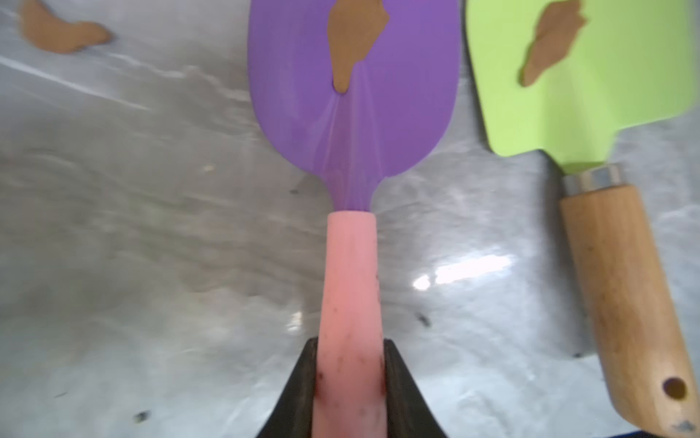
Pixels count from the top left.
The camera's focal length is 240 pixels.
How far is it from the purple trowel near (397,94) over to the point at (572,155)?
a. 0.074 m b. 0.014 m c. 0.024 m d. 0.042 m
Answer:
a.
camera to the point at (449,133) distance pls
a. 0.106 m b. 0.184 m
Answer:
a.
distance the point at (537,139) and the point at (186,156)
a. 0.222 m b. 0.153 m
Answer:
b.
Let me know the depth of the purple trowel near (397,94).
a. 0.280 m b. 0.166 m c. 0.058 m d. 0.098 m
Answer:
d.
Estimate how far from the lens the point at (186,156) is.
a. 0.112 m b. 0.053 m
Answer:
a.
